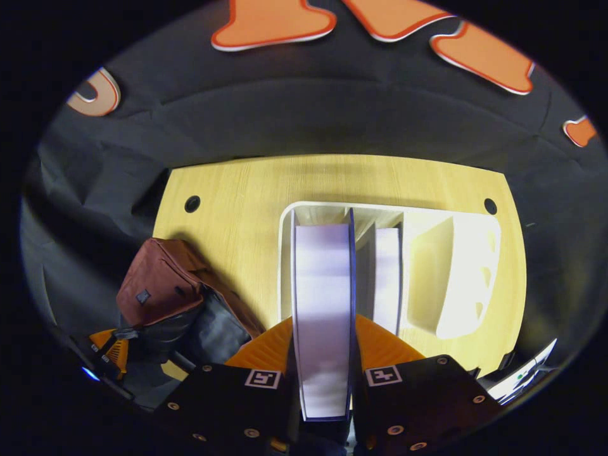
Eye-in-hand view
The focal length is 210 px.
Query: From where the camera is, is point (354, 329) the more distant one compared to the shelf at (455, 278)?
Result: no
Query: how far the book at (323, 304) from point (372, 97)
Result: 28.3 cm
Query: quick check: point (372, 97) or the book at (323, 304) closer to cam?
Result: the book at (323, 304)
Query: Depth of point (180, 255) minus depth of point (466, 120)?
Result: 16.9 cm
